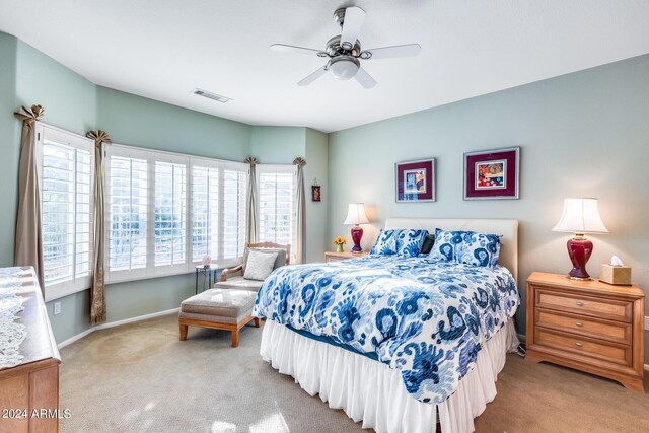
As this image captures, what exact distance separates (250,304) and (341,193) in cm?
261

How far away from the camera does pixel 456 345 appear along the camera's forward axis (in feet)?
5.94

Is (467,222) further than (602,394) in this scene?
Yes

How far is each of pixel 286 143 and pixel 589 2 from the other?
395cm

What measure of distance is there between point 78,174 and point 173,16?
213 centimetres

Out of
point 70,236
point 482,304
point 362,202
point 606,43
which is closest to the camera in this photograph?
point 482,304

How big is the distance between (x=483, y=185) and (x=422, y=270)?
68.3 inches

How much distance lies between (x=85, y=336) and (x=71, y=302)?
431 mm

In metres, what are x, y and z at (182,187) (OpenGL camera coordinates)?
(-1.96, 0.41, -4.32)

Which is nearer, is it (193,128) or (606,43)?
(606,43)

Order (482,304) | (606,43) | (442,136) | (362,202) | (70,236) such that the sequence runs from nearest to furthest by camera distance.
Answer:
(482,304) → (606,43) → (70,236) → (442,136) → (362,202)

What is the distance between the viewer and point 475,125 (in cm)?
391

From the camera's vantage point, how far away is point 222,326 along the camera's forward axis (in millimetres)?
3287

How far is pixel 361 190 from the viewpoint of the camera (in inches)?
204

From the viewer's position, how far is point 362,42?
2.66 meters

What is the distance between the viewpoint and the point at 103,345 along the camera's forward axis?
328 centimetres

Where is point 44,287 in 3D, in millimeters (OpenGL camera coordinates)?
(-2591, -656, -2898)

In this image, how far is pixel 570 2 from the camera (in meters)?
2.14

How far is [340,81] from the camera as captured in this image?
3.47 m

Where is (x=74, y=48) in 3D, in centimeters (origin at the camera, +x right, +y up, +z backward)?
(-227, 153, -284)

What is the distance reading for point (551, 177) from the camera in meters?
3.37

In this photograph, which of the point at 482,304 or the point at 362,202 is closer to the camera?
the point at 482,304

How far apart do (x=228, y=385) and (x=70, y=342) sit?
82.1 inches
